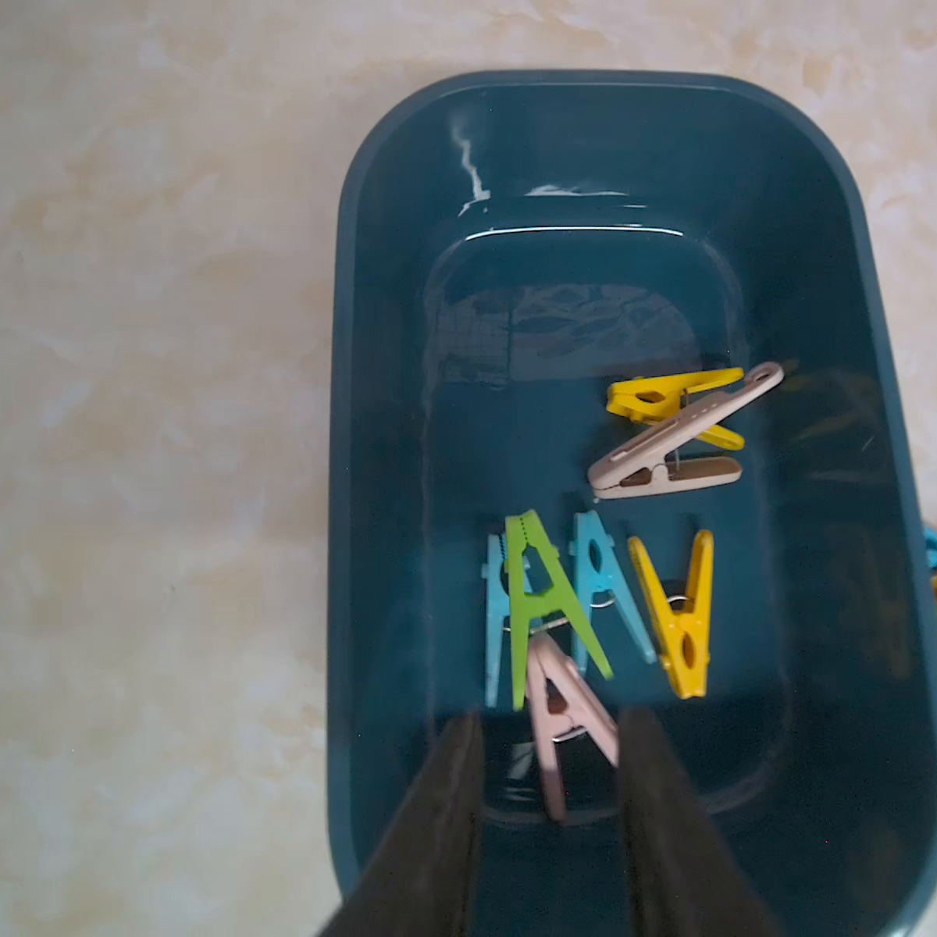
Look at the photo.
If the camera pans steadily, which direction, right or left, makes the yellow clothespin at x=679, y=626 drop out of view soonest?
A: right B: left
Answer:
B
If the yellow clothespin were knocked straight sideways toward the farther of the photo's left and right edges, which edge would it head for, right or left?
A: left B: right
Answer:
A
